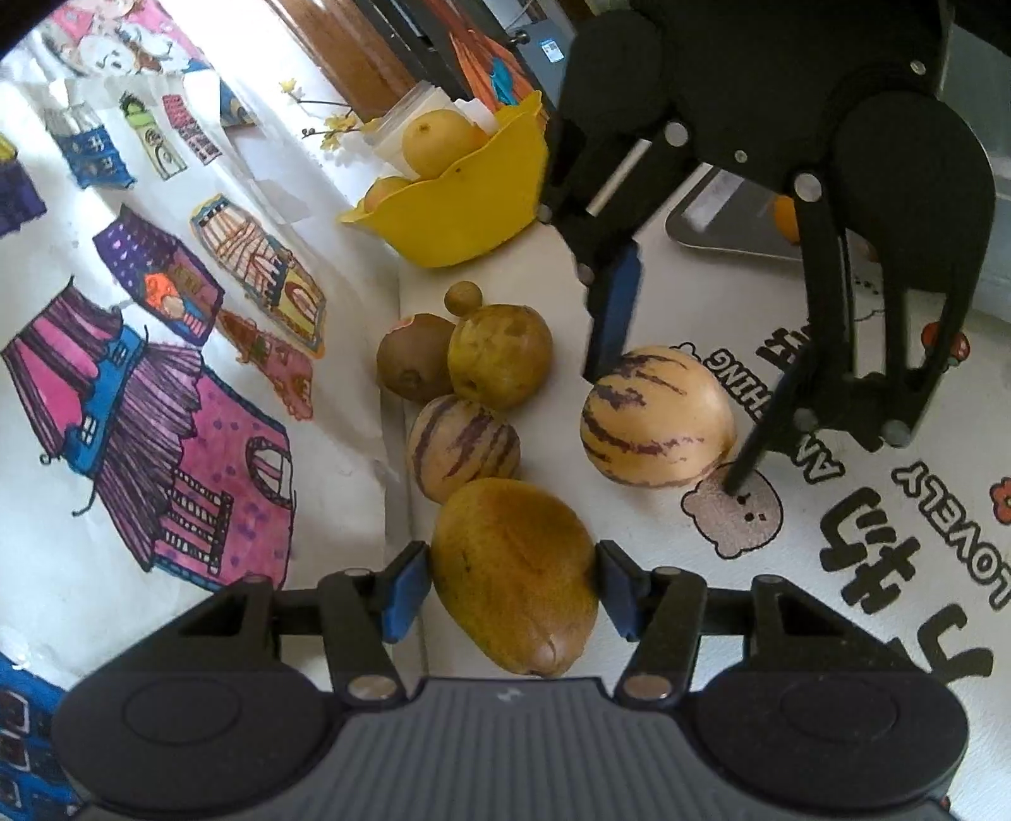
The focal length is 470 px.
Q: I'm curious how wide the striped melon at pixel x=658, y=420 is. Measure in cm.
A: 5.0
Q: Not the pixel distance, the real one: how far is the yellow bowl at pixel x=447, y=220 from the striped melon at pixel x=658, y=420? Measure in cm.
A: 27.6
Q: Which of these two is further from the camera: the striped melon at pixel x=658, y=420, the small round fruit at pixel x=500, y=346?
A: small round fruit
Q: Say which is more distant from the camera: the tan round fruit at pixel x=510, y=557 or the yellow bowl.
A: yellow bowl
